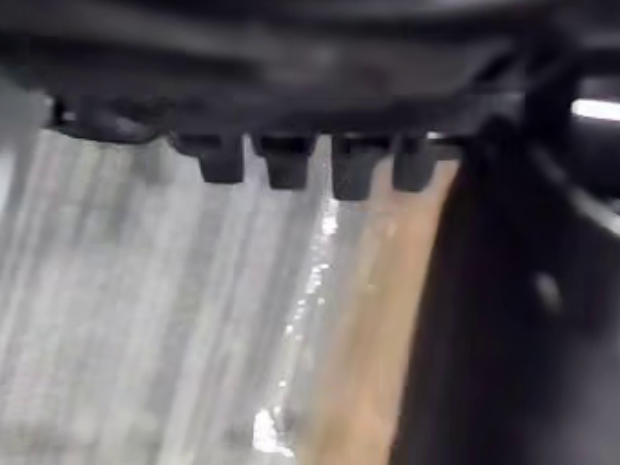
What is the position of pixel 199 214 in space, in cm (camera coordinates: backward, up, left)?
(-69.1, 2.3, 14.0)

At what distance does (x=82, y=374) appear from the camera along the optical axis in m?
0.688

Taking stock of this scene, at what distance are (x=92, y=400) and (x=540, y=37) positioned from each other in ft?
2.472

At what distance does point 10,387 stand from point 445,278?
72.1cm

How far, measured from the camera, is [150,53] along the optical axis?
0.051 metres

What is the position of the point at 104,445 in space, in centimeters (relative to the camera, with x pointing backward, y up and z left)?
(-72.6, -27.8, 26.7)

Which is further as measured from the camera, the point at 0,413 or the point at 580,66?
the point at 0,413

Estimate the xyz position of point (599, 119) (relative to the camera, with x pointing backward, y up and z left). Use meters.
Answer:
(-0.054, 0.011, -0.029)

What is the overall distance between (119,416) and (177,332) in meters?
0.131

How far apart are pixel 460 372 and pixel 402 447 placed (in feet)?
0.068

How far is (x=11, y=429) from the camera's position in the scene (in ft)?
2.204

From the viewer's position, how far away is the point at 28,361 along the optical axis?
65.7 cm

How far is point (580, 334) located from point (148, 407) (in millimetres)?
760

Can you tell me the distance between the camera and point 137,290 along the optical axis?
27.03 inches

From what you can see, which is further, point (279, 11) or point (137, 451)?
point (137, 451)

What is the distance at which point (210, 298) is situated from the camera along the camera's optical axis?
729 mm

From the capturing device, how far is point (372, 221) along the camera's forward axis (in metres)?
0.685

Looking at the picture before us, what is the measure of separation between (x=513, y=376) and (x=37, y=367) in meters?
0.716

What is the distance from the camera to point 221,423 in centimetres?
79.1

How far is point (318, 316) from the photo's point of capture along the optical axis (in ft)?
2.491

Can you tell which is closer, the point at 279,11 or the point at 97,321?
the point at 279,11
